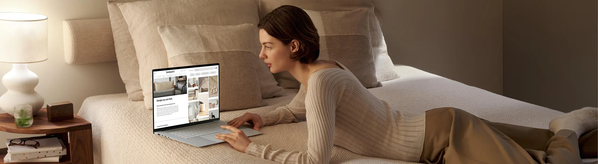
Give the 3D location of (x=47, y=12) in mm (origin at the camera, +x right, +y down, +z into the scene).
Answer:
(-1148, -315, 2131)

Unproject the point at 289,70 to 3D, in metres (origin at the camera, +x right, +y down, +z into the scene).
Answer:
(-0.03, -0.04, 1.45)

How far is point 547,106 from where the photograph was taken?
350 centimetres

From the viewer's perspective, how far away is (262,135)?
62.3 inches

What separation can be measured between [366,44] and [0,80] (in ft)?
5.62

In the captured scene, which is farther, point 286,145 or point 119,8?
point 119,8

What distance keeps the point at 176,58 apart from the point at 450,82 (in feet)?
4.62

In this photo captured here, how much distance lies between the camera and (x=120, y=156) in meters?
1.69

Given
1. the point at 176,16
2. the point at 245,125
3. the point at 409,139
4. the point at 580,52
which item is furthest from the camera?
the point at 580,52

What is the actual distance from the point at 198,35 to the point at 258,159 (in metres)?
0.79

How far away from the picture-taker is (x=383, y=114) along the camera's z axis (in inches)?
56.2

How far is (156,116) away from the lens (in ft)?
5.04

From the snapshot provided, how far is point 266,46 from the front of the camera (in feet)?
4.59

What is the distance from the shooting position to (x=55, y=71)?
219cm

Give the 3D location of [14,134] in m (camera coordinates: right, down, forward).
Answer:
(-1.33, 0.25, 2.18)

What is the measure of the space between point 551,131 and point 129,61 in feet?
5.68

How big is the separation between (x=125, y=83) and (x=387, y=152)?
4.32ft

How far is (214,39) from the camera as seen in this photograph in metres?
1.94

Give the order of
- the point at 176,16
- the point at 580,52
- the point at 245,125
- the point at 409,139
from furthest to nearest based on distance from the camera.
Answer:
the point at 580,52
the point at 176,16
the point at 245,125
the point at 409,139

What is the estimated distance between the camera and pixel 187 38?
6.22 feet

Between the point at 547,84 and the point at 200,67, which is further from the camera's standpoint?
the point at 547,84

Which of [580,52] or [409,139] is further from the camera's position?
[580,52]

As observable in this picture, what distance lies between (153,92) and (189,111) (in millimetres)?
165
